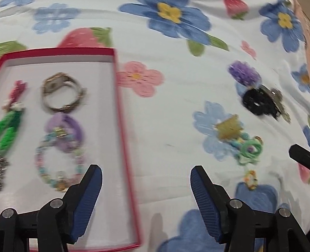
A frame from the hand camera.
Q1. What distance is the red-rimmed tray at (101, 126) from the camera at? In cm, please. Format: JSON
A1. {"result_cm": 21.9}

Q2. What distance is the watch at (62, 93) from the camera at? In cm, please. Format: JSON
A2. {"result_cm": 22.9}

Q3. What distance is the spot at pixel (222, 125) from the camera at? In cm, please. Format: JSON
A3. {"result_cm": 27.1}

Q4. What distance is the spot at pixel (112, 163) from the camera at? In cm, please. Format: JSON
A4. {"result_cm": 19.4}

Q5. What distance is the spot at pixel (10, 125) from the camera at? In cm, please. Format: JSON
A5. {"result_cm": 16.8}

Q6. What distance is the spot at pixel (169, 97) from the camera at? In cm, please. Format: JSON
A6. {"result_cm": 28.4}

